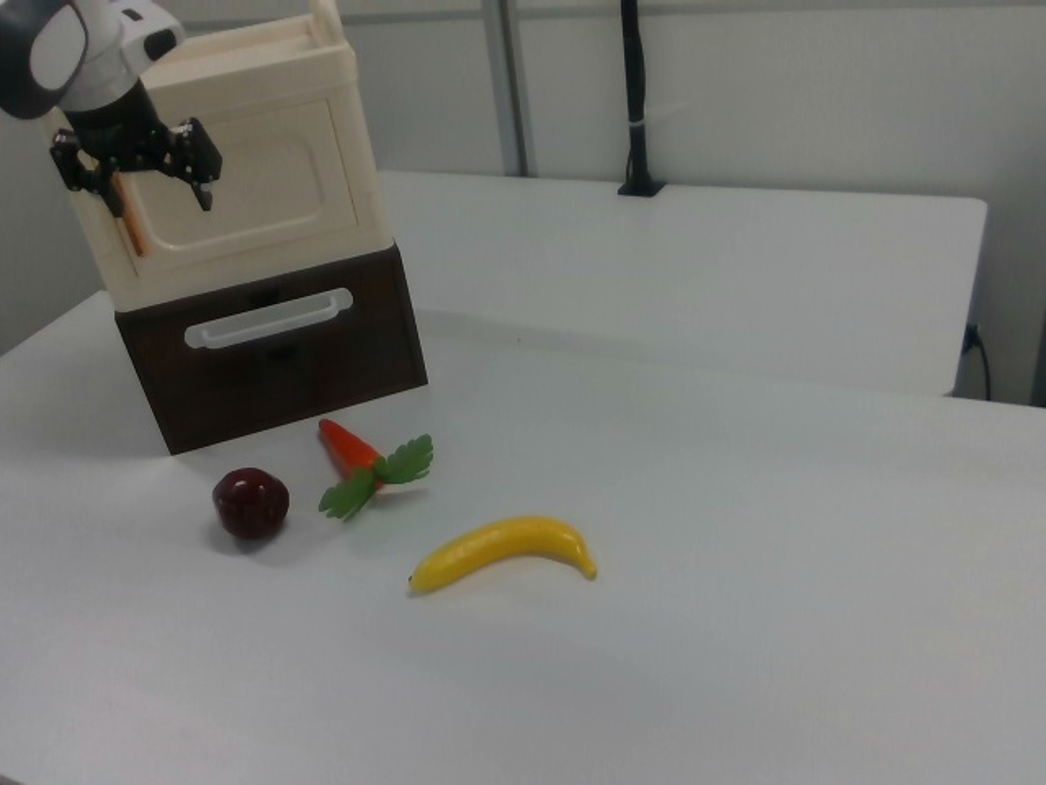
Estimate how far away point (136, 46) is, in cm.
86.6
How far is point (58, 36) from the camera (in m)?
0.754
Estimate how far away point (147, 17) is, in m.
0.885
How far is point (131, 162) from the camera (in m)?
0.966
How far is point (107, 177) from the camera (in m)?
0.974
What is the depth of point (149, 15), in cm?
88.8
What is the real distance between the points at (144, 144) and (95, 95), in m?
0.092
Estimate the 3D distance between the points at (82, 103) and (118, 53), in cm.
5.5
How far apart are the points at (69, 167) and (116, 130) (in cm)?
10.1
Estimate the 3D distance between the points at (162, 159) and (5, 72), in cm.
24.2
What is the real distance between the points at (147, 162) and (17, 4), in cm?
23.6
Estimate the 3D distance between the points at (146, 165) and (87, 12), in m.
0.177
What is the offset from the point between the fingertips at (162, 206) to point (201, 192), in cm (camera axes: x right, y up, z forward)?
4.9, 1.0, -2.5
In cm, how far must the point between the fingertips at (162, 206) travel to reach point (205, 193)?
5.7
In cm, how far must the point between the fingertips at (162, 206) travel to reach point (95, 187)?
6.9
